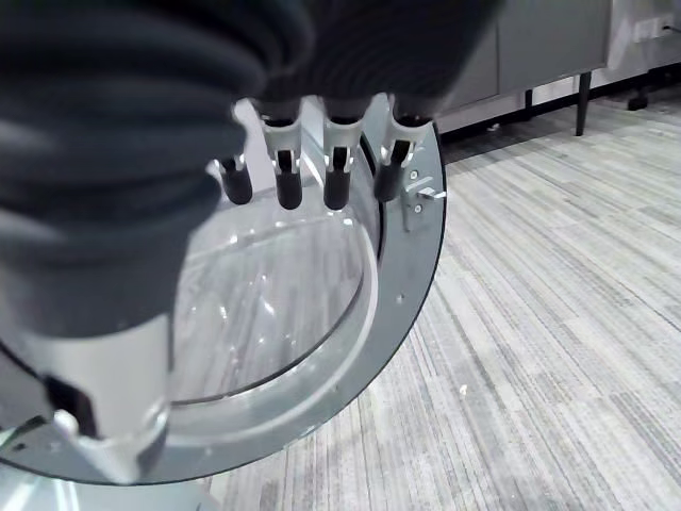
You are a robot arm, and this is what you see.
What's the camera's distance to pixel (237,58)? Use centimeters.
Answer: Approx. 5.7cm.
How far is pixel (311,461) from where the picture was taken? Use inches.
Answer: Approx. 26.2in.
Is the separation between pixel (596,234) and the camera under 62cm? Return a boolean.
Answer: False
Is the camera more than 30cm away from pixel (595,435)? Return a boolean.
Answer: True
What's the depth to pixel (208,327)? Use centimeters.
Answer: Approx. 24.2cm.
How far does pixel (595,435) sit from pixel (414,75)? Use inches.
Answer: Approx. 28.2in.
